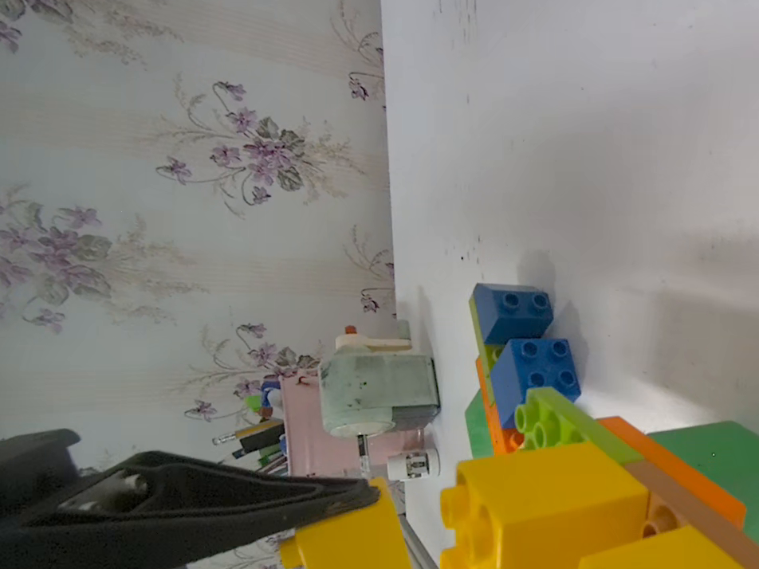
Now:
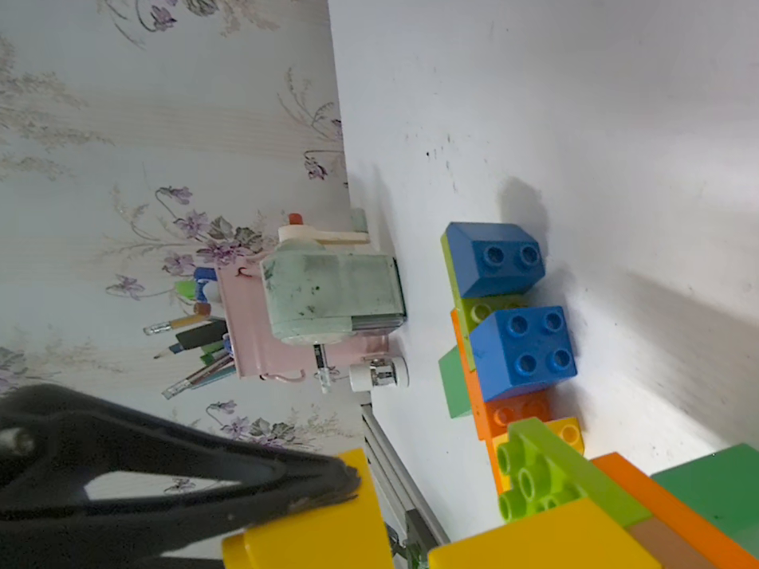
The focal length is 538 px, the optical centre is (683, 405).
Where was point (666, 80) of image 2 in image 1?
[636, 137]
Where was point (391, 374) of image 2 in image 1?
[424, 463]
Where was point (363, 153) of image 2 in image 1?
[410, 279]
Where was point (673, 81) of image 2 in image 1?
[640, 136]
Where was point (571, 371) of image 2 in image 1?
[575, 390]
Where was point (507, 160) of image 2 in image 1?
[526, 241]
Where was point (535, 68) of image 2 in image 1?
[544, 162]
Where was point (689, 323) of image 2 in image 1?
[664, 313]
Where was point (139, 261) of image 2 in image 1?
[215, 388]
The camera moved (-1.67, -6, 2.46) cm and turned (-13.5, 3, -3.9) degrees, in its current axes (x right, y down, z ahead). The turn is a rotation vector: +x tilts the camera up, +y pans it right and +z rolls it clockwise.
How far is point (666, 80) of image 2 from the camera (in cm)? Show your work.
Same point in image 1: (636, 137)
Lens distortion: small, but non-square pixels can throw off triangulation
Estimated depth ≈ 16.7 cm
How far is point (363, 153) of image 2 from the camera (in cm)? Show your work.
Same point in image 1: (410, 279)
Lens distortion: small, but non-square pixels can throw off triangulation
Estimated depth ≈ 45.7 cm
